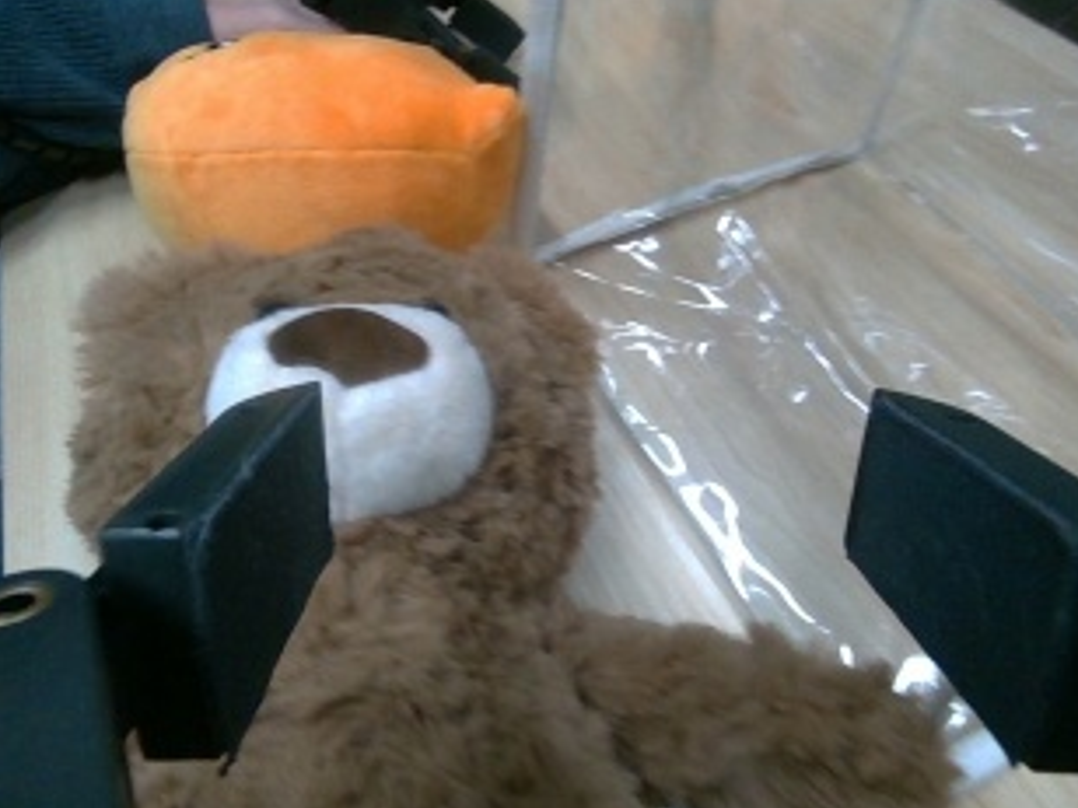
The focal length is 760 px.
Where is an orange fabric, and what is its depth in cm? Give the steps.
Position in the image: (306, 134)
Endpoints: (127, 141), (523, 141)
Span in the image = 523 − 127 = 396 px
Actual span ≈ 13.6 cm
Depth = focal length × actual span ÷ span in the image = 760 × 13.6 ÷ 396 = 26.1 cm
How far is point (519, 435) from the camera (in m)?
0.18
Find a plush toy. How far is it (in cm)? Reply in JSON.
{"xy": [470, 704], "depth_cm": 14.4}
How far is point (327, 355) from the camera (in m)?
0.16
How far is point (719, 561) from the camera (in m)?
0.26
